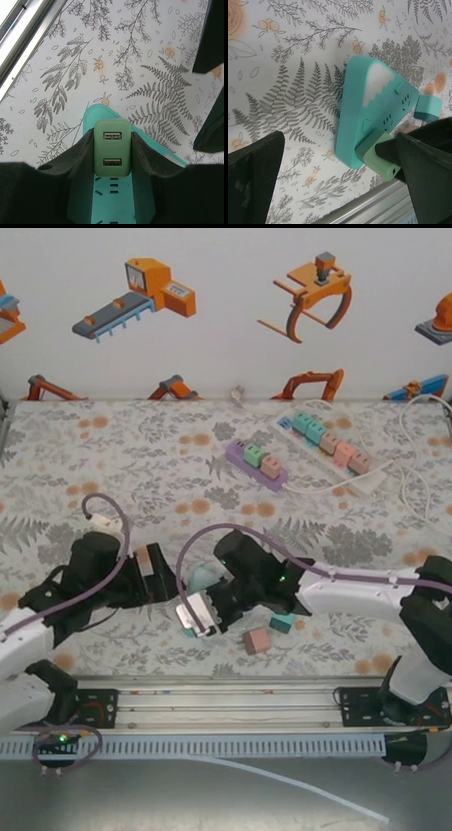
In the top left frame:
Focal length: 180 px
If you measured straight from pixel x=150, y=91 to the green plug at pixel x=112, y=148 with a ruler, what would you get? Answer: 122 millimetres
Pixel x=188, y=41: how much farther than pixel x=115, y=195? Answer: 72 millimetres
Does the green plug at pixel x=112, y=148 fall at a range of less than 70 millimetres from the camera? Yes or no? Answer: no
